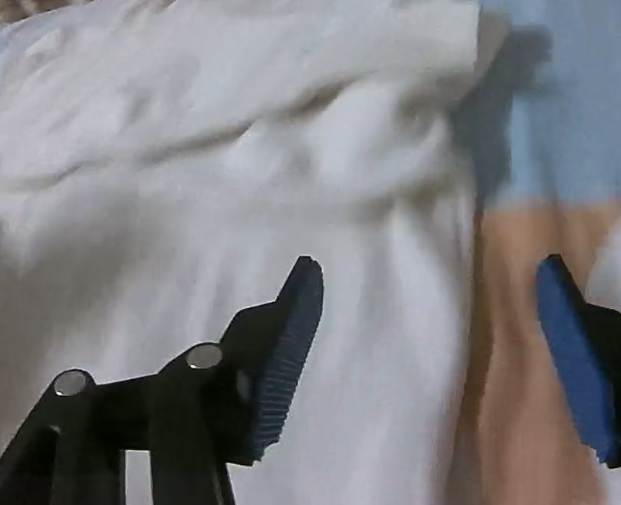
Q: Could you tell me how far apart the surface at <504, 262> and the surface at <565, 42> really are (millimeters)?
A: 142mm.
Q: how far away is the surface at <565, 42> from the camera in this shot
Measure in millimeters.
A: 217mm.
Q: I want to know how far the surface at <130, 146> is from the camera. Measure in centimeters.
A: 27cm.
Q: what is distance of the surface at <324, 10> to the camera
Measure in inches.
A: 11in.
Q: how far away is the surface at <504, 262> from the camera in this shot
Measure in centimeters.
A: 18cm.
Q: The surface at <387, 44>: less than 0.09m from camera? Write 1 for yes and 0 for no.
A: 0
